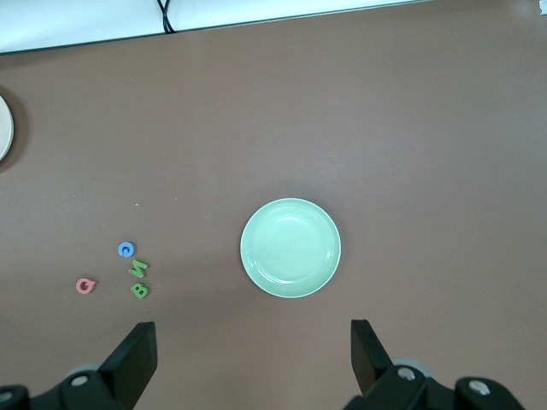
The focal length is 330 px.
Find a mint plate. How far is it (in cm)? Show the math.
Position in the image: (291, 246)
Opposite edges: (240, 248), (340, 248)
Size in the image = 340 − 240 = 100 px
True size ≈ 19.8 cm
Distance from the camera = focal length × true size ÷ size in the image = 330 × 19.8 ÷ 100 = 65.3 cm
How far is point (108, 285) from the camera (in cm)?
67.9
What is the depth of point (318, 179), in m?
0.674
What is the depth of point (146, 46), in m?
0.671
